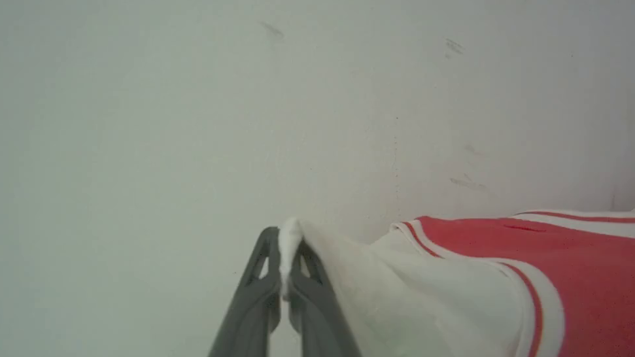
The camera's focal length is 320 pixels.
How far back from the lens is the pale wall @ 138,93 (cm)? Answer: 18.4
